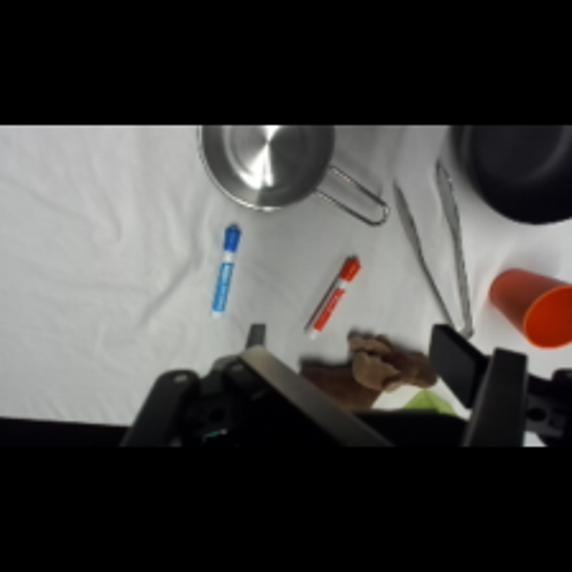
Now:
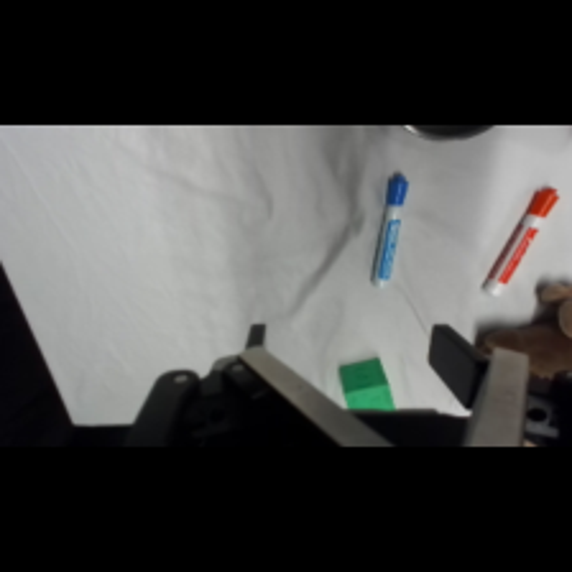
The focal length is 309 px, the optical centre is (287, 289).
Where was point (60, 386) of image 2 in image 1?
out of view
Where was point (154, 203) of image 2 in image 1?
[1, 206]
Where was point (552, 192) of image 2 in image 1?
[356, 262]
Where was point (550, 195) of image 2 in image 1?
[353, 264]
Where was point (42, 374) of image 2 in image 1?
out of view
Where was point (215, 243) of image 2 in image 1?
[64, 254]
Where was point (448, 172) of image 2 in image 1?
[276, 230]
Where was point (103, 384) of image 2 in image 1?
out of view
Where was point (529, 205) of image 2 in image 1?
[342, 269]
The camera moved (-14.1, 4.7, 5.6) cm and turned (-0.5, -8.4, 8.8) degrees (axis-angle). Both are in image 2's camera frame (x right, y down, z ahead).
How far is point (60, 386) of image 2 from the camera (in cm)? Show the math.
In image 1: out of view, so can't triangulate
Estimated depth ≈ 47.8 cm
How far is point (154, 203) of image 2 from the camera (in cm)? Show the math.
In image 1: (1, 206)
Lens distortion: small
With the camera's turn undone = (1, 206) rotated by (0.5, 8.4, -8.8) degrees = (67, 249)
Shift in x = 67 − 154 = -87 px
Pixels from centre = 67 − 287 = -220 px
Depth = (focal length × move right − pixels from centre × move ahead) ÷ shift = (309 × (-14.1) − (-220) × 5.6) ÷ (-87) = (-4356.9 − (-1232)) ÷ (-87) = -3124.9 ÷ (-87) = 35.9 cm
